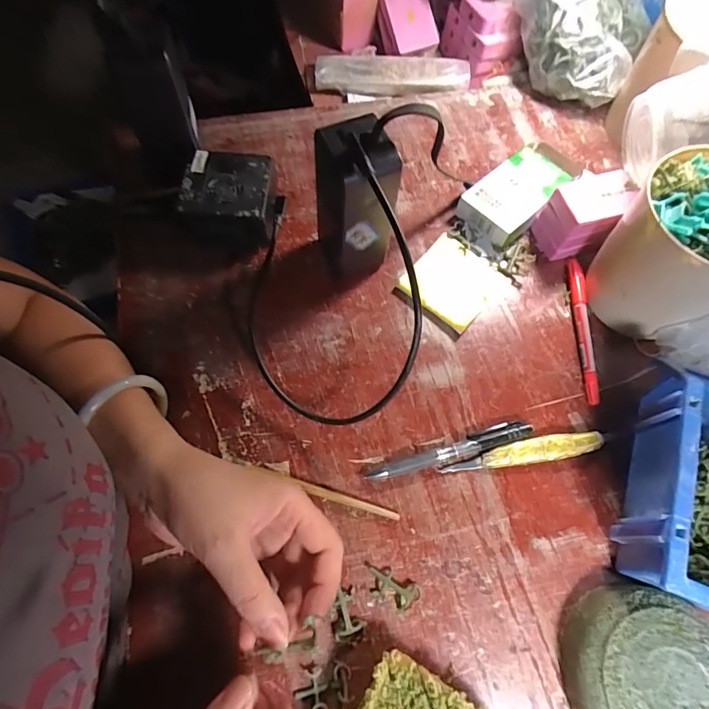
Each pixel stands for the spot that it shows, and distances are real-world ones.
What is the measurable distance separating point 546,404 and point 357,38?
517mm

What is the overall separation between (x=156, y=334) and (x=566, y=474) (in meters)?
0.364

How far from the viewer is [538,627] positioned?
0.319 meters

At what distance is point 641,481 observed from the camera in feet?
1.112

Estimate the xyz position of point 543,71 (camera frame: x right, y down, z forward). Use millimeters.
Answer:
(207, -311, 499)

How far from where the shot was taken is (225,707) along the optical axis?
22.3cm

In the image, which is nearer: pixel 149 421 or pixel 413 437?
pixel 149 421

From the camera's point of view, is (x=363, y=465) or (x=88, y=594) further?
(x=363, y=465)

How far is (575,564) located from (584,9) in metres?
0.522

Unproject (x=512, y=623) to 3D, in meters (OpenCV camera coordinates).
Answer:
(0.112, 0.190, 0.320)

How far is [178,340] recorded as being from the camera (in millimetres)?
399

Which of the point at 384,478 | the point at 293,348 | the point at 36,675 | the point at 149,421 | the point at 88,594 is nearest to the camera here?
the point at 36,675

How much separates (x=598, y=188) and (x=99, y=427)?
1.452ft

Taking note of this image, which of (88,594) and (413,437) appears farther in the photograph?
(413,437)

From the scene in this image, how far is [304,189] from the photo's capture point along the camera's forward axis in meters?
0.470

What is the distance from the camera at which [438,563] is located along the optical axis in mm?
334

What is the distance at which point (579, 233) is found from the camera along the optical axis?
0.405 m

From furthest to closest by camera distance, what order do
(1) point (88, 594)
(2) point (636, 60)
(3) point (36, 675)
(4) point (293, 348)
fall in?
(2) point (636, 60) → (4) point (293, 348) → (1) point (88, 594) → (3) point (36, 675)

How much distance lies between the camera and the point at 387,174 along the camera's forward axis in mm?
319

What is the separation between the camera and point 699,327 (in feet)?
1.207

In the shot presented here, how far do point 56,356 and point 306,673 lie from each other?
0.899ft

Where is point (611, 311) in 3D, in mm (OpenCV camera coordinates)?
(227, -38, 401)

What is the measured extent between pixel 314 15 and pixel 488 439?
0.705 m
